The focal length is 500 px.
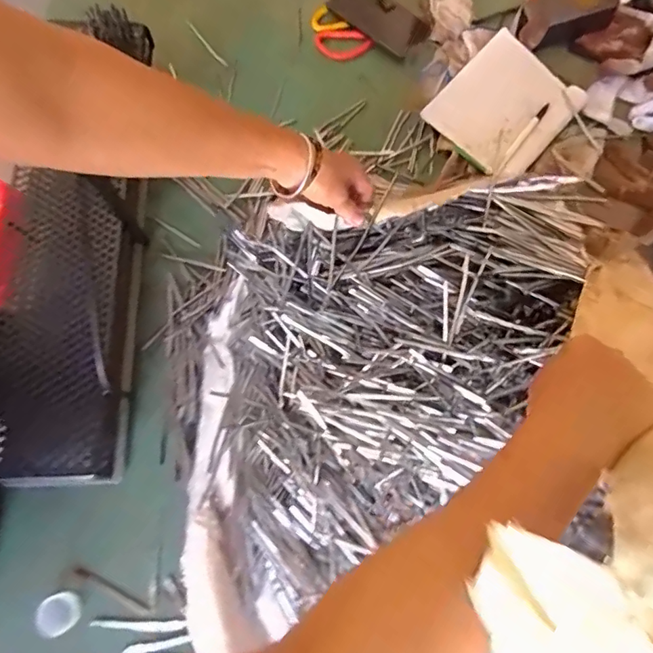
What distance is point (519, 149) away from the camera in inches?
28.42

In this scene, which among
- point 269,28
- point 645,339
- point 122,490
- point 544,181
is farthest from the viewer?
point 269,28

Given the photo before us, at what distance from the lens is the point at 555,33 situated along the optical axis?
814 millimetres

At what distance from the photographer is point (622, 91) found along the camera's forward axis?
0.768 meters

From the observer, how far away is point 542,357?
0.480 meters

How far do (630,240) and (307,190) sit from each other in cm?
31.9

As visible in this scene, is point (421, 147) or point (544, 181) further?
point (421, 147)

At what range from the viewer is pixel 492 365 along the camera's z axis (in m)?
0.506

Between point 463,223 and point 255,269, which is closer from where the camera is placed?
point 463,223

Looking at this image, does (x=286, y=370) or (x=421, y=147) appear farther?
(x=421, y=147)

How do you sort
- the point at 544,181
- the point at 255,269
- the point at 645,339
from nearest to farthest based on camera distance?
the point at 645,339
the point at 544,181
the point at 255,269

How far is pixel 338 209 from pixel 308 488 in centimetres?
31.4

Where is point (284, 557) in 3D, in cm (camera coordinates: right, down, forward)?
(-4.7, 25.9, 55.8)

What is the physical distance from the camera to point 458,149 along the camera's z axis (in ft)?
2.376

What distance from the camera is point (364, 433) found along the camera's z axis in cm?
52.6

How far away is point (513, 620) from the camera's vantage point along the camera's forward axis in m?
0.231

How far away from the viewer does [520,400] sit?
496mm

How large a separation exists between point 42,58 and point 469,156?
57.5 cm

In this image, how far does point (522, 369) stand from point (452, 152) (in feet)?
1.231

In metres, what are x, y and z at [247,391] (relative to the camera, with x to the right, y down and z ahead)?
(-0.096, 0.078, 0.603)

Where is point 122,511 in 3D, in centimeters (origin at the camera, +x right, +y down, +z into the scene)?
(-28.2, 25.6, 68.8)

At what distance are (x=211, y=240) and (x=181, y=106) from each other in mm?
346

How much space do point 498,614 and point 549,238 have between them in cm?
39.2
